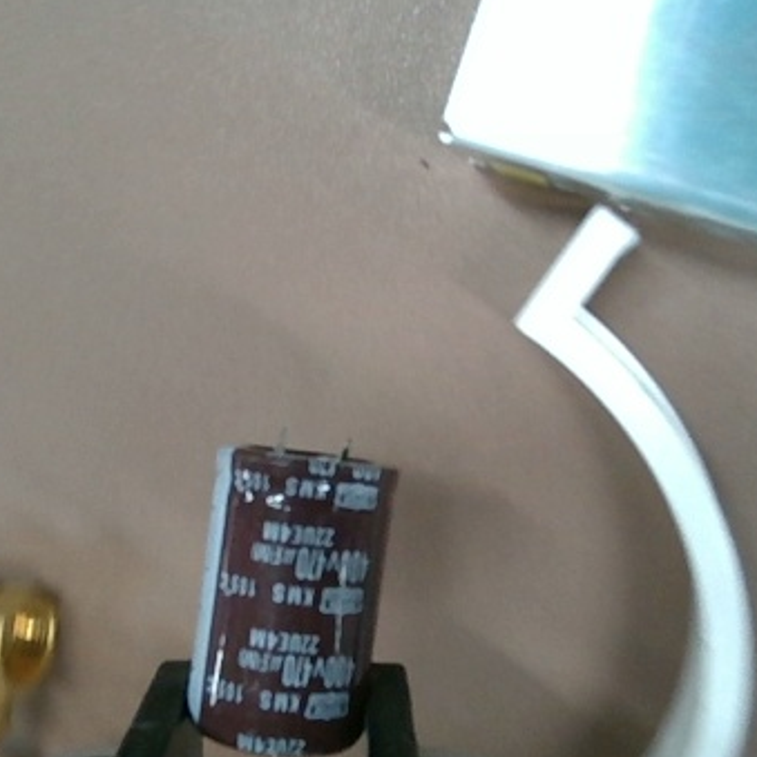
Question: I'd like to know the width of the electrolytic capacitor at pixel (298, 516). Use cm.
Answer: 2.9 cm

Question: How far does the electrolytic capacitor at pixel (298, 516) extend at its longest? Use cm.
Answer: 4.7 cm

